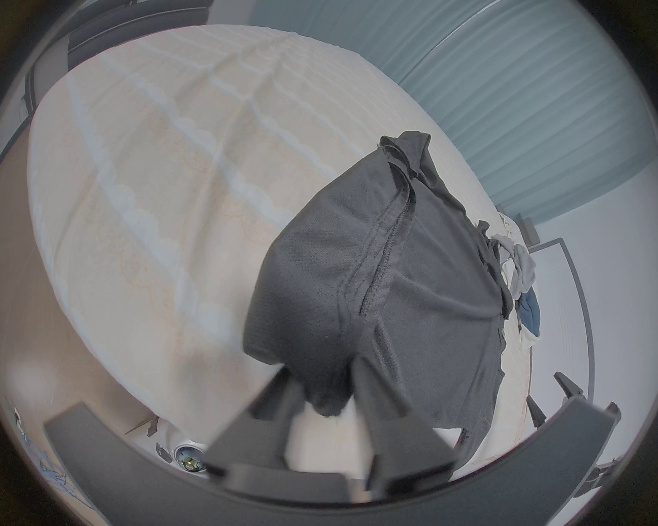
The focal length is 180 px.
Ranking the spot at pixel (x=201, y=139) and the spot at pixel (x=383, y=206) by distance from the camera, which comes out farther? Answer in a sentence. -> Out of the spot at pixel (x=201, y=139) and the spot at pixel (x=383, y=206), the one further from the camera is the spot at pixel (x=383, y=206).
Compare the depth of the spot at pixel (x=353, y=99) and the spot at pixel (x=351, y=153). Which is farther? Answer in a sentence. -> For the spot at pixel (x=353, y=99) versus the spot at pixel (x=351, y=153), the deeper object is the spot at pixel (x=353, y=99).
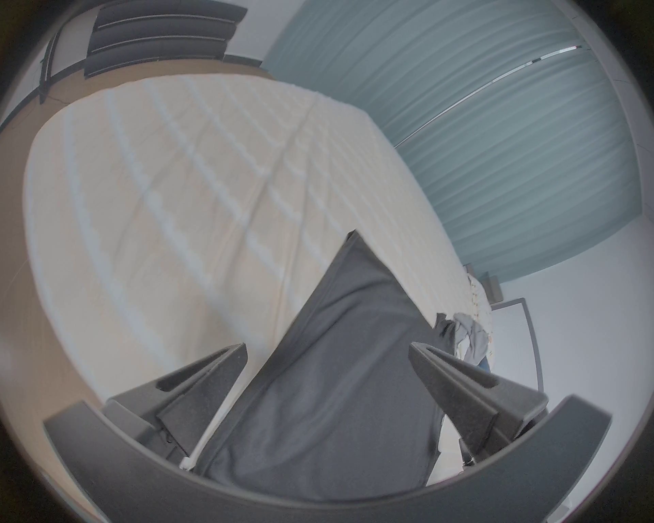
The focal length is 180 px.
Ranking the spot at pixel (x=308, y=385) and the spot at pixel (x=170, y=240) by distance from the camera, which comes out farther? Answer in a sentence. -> Out of the spot at pixel (x=308, y=385) and the spot at pixel (x=170, y=240), the one further from the camera is the spot at pixel (x=308, y=385).
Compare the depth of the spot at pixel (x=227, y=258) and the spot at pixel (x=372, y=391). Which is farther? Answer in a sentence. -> For the spot at pixel (x=227, y=258) versus the spot at pixel (x=372, y=391), the deeper object is the spot at pixel (x=372, y=391).
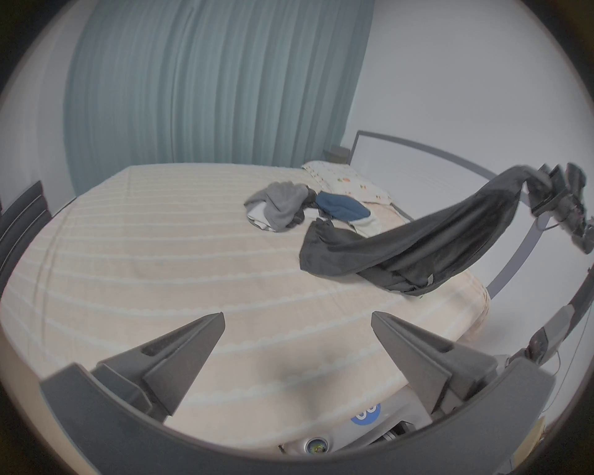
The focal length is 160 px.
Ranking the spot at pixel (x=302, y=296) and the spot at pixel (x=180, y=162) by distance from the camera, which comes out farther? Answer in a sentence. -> Out of the spot at pixel (x=302, y=296) and the spot at pixel (x=180, y=162), the one further from the camera is the spot at pixel (x=180, y=162).
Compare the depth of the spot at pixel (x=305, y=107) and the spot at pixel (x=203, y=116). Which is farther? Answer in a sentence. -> For the spot at pixel (x=305, y=107) versus the spot at pixel (x=203, y=116), the deeper object is the spot at pixel (x=305, y=107).
